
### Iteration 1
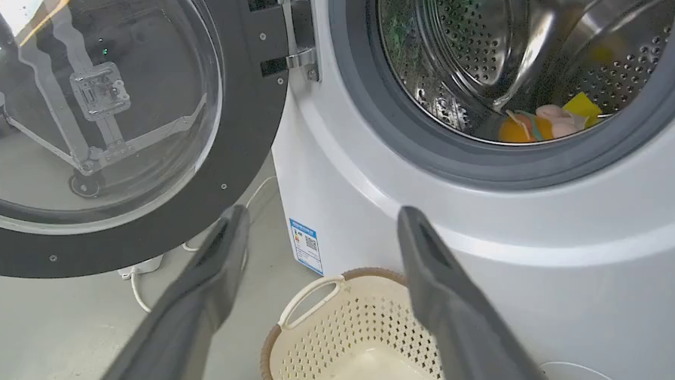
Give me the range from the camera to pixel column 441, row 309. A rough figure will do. 0.08 metres
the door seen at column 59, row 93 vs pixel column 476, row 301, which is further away The door seen at column 59, row 93

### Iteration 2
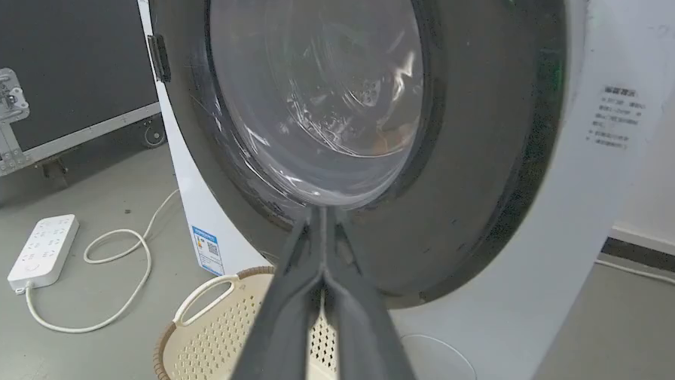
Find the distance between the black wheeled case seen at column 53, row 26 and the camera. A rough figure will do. 0.92 metres
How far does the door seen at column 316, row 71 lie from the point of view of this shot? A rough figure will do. 0.45 metres
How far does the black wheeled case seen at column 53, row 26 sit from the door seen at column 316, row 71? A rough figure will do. 0.91 metres
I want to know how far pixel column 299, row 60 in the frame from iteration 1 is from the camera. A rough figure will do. 0.46 metres
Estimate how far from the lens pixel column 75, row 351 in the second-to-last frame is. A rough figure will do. 0.64 metres
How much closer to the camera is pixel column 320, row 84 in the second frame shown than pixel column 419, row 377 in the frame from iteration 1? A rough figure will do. 0.10 metres
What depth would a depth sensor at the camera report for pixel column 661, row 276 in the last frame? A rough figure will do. 0.80 metres
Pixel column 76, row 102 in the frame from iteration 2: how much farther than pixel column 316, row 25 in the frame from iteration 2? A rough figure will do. 0.60 metres
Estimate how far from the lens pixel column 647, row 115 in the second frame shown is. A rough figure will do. 0.28 metres
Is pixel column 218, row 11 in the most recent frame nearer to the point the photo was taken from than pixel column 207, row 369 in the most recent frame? Yep
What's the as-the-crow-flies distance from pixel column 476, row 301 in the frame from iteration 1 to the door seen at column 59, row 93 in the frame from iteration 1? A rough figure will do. 0.38 metres
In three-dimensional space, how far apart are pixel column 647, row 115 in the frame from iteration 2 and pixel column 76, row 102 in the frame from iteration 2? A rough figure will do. 1.25 metres
